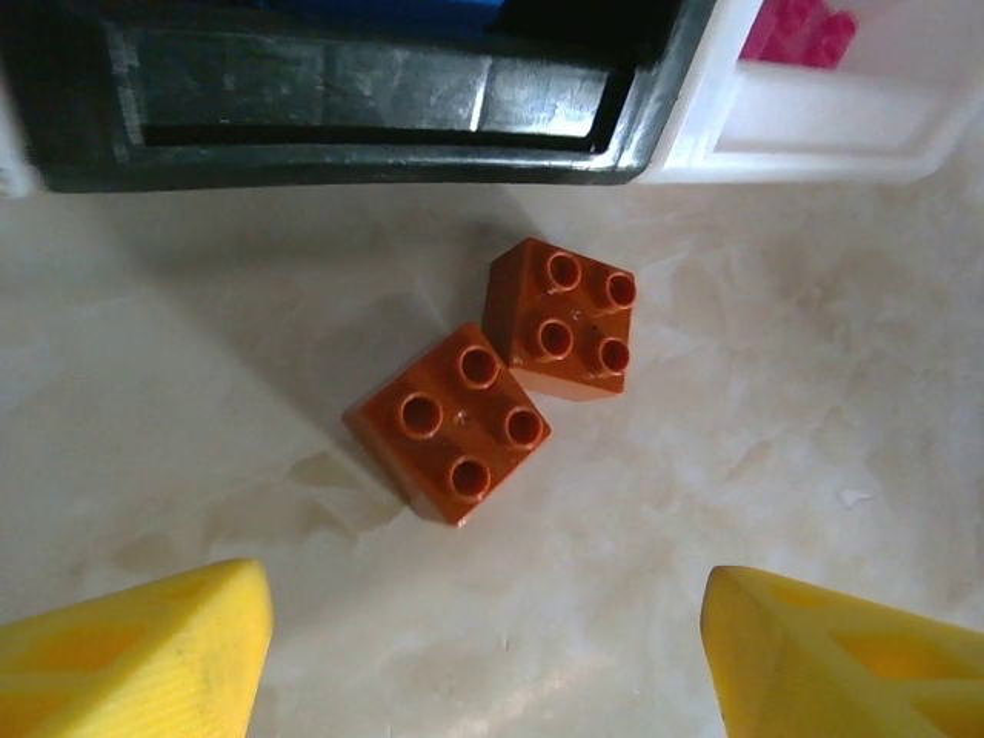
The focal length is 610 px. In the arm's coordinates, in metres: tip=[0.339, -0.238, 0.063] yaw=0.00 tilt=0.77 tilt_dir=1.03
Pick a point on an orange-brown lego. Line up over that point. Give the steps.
Orange-brown lego: pixel (452, 426)
Going straight down, the gripper lands at: (392, 561)
Offset right in the image ≈ 0.006 m
Offset up in the image ≈ 0.028 m
Image right, in the arm's axes = (cos(yaw), sin(yaw)) = (cos(0.00), sin(0.00)) = (1.000, 0.000)
Image up, in the arm's axes = (-sin(yaw), cos(yaw)) = (0.000, 1.000)
Move = offset right · image right + offset up · image up = 0.006 · (1.000, 0.000) + 0.028 · (0.000, 1.000) = (0.006, 0.028) m
New position = tip + move = (0.339, -0.238) + (0.006, 0.028) = (0.345, -0.210) m
Length of the move = √(0.006² + 0.028²) = 0.029 m
Already lined up (within 0.02 m)? 0.029 ≥ 0.02, so no
